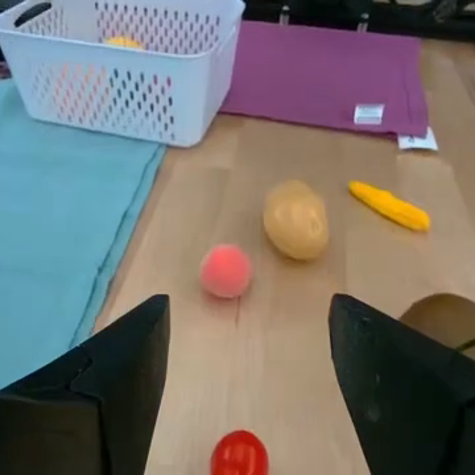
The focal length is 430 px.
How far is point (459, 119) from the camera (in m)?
0.422
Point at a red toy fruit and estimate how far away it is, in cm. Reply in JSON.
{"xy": [240, 454], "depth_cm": 18.0}
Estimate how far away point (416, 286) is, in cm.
27.1
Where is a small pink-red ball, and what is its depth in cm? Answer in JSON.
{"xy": [224, 265], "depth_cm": 24.7}
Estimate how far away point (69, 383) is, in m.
0.063
